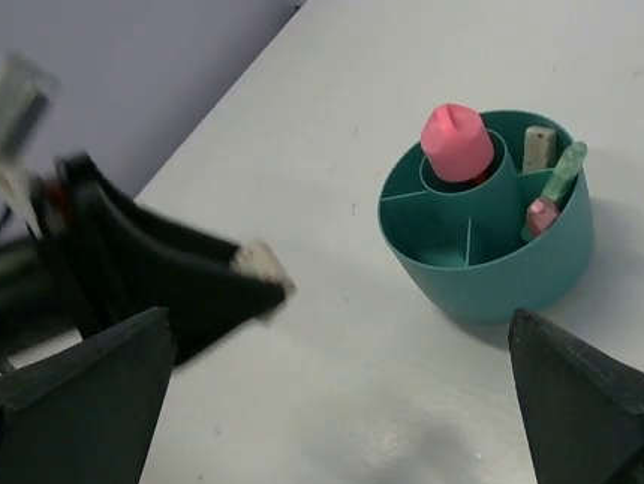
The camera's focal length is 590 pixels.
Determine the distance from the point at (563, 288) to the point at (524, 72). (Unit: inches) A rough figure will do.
11 inches
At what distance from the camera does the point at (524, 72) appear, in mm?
597 millimetres
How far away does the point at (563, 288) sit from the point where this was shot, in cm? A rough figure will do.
40 centimetres
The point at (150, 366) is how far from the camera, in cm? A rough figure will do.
14 centimetres
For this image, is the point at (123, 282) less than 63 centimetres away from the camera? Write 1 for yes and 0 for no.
1
